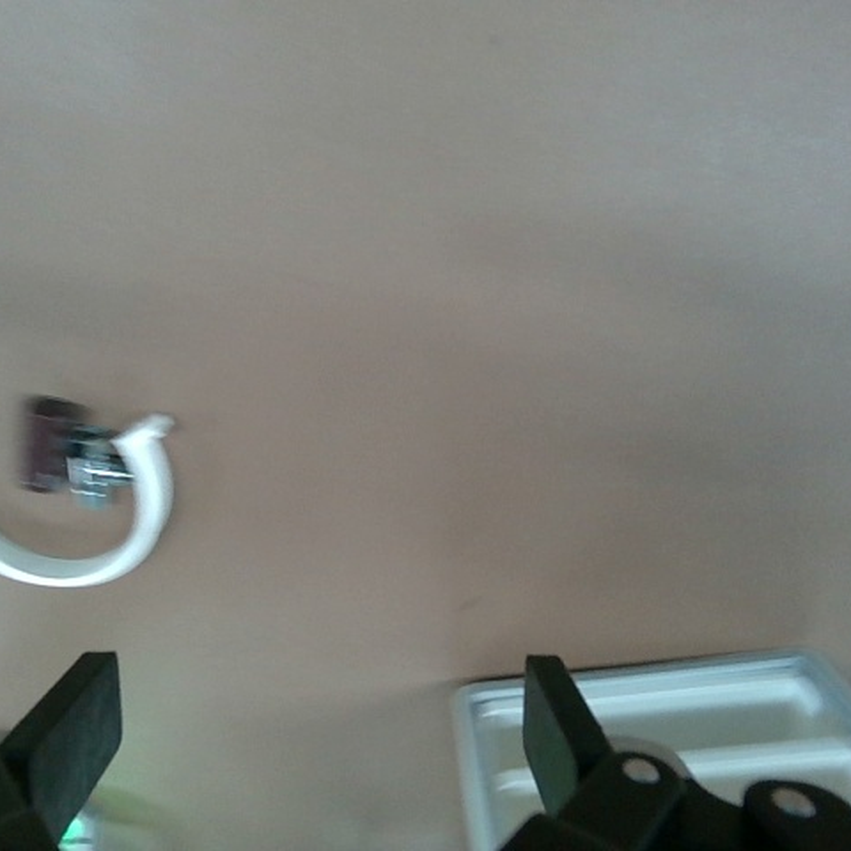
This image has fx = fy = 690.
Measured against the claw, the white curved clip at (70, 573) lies left.
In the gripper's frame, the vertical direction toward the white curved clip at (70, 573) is down.
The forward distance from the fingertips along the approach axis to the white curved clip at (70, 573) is 33.8 cm.
